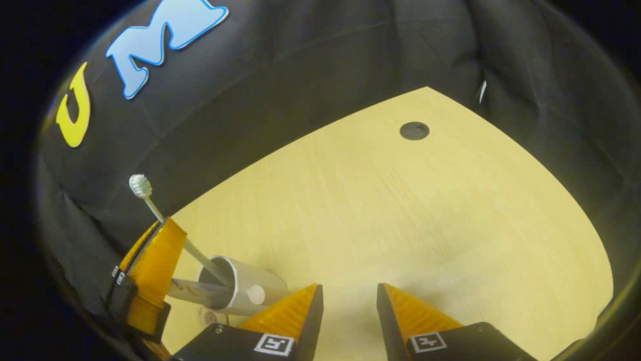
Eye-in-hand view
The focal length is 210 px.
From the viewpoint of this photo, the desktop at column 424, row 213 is 0.25 meters away.
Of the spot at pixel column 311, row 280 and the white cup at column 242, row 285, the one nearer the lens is the white cup at column 242, row 285.
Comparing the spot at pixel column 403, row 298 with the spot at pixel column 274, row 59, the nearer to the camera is the spot at pixel column 403, row 298.
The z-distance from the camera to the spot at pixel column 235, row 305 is 0.18 meters.
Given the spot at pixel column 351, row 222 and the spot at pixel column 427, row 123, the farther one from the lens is the spot at pixel column 427, row 123.
